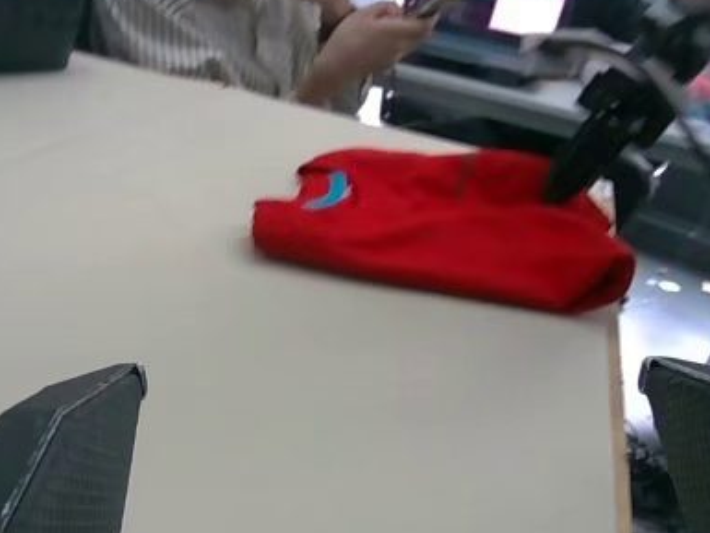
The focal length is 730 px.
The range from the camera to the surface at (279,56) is 40.9 inches.
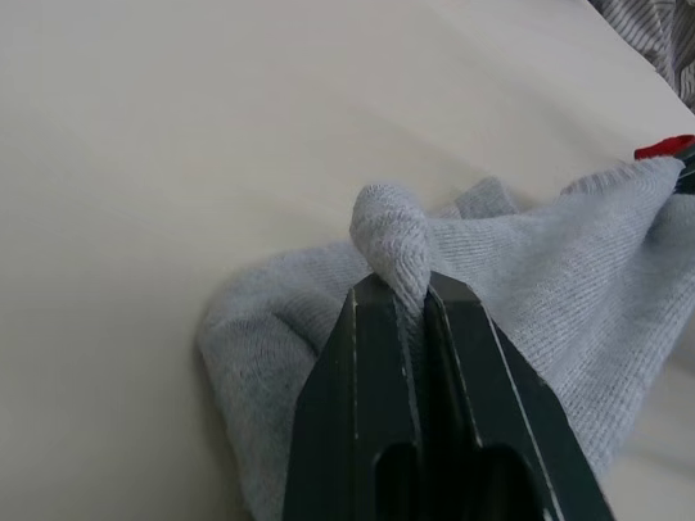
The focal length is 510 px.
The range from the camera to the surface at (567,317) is 4.3 inches.
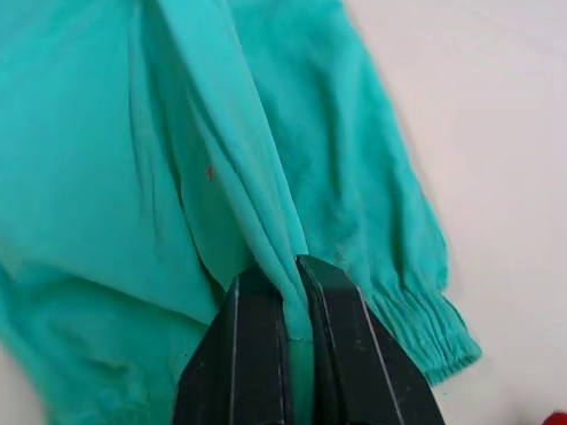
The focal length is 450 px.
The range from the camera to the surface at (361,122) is 7.7 inches.
